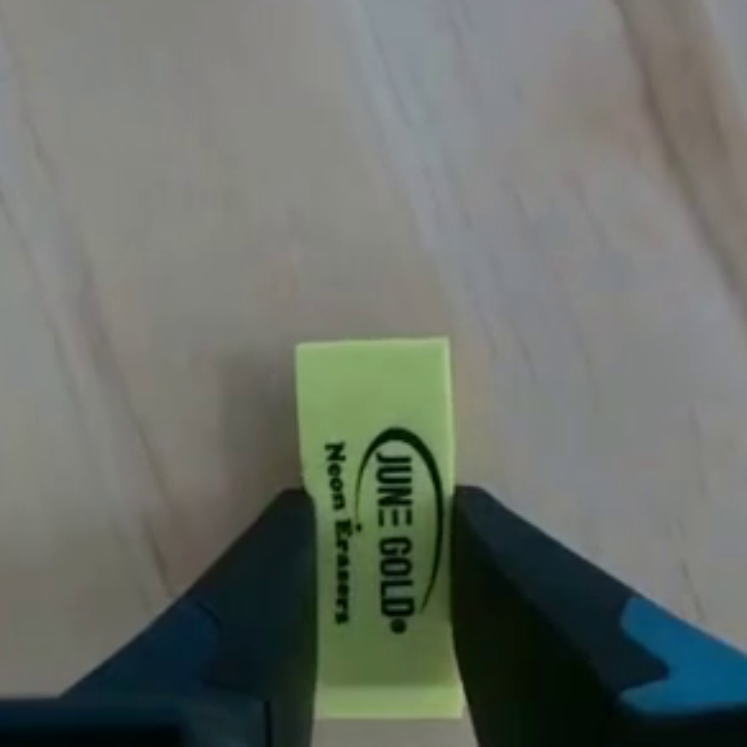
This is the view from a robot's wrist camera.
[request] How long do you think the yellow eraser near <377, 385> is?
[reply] approximately 0.042 m
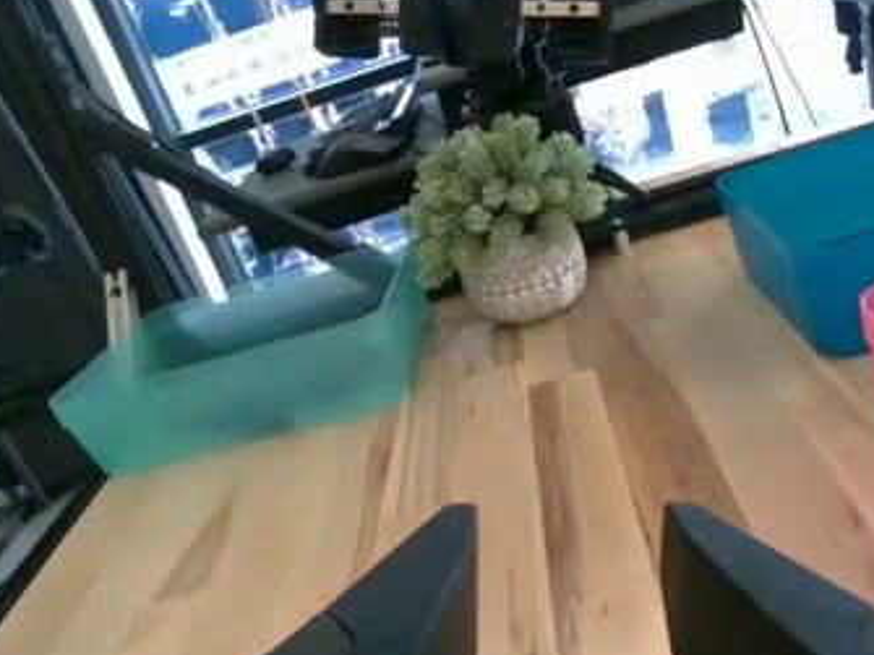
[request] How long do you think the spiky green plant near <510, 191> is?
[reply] approximately 0.136 m
